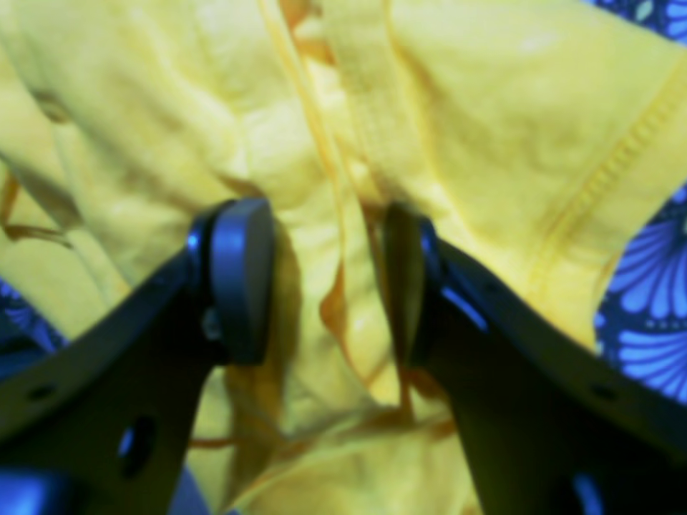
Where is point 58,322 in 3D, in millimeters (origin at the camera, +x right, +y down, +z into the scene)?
(-109, 25, 145)

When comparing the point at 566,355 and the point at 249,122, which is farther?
the point at 249,122

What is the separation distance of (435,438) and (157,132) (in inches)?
4.62

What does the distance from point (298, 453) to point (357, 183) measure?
0.084 meters

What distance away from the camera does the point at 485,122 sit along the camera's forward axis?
9.5 cm

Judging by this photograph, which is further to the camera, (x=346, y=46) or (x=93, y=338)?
(x=346, y=46)

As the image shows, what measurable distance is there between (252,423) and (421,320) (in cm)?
6.0

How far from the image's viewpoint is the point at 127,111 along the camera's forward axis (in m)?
0.107

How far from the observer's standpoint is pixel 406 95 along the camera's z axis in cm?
10.1

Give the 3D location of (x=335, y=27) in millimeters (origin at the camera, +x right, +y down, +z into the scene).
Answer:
(-2, -59, 101)

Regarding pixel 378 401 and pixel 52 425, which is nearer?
pixel 52 425

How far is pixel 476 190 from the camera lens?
0.103 meters

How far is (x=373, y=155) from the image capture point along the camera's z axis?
0.106m

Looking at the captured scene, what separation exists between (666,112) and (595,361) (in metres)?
0.056

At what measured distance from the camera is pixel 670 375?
0.339 feet

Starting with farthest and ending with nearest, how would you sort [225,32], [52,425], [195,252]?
[225,32]
[195,252]
[52,425]

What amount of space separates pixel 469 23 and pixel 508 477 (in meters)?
0.096

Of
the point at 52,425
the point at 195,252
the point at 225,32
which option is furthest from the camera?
the point at 225,32

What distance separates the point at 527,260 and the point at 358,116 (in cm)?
5.8

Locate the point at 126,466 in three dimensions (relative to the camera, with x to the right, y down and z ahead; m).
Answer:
(-0.037, 0.036, 0.065)

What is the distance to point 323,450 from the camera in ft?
0.393

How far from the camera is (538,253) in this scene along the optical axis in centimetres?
10.2

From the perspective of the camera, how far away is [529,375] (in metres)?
0.062
